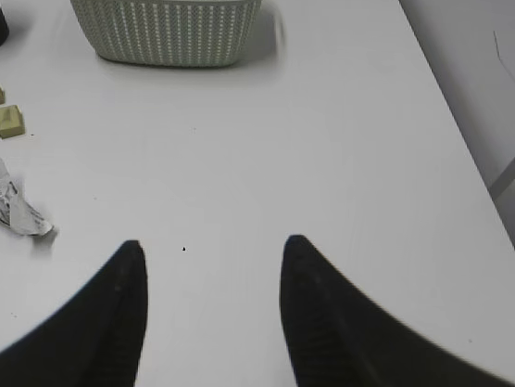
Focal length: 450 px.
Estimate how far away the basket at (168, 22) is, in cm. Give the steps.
Physical size ≈ 18.1 cm
Opposite edges: (78, 19), (254, 19)
Size in pixels = 254 − 78 = 176 px
Distance from the camera = focal length × physical size ÷ size in pixels = 450 × 18.1 ÷ 176 = 46.3 cm
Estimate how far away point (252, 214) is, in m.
0.393
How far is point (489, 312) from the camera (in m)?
0.347
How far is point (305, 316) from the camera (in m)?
0.098
